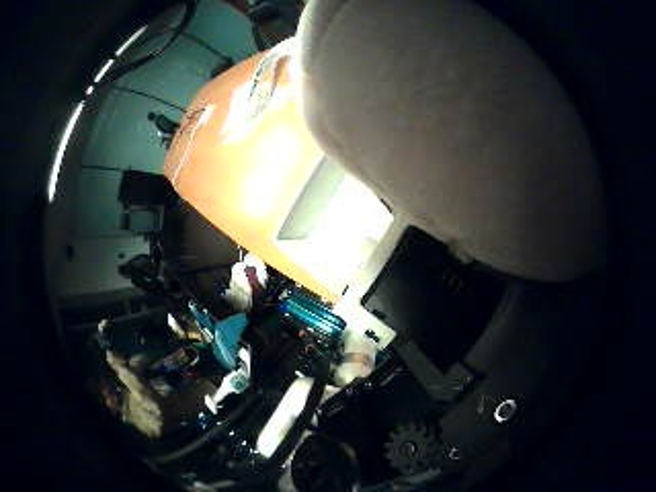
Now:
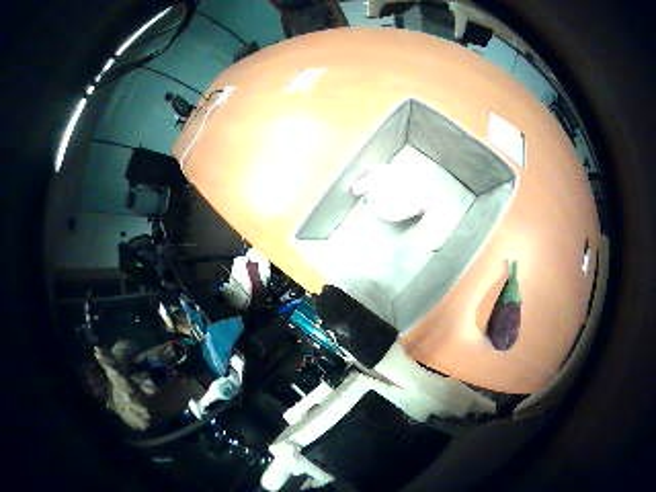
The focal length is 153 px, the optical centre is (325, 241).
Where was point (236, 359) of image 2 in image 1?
[244, 352]
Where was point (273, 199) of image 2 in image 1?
[260, 209]
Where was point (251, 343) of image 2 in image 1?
[255, 334]
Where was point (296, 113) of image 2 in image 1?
[271, 131]
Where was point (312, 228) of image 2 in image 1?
[289, 230]
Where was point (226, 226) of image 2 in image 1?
[221, 236]
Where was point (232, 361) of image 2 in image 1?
[240, 354]
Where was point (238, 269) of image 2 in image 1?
[238, 274]
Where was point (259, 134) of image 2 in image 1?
[242, 151]
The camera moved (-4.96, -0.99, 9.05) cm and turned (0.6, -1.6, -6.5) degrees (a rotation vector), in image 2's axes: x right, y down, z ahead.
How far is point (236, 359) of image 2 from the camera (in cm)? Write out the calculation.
In image 1: (244, 352)
Lens distortion: too large to triangulate
Estimated depth ≈ 42.1 cm
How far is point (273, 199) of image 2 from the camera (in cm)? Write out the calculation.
In image 1: (260, 209)
Lens distortion: small
With the camera's turn undone = (260, 209) rotated by (-0.6, 1.6, 6.5) degrees = (269, 204)
Disparity in y = 204 - 199 = 5 px, too small to triangulate
Estimated depth ≈ 47.5 cm
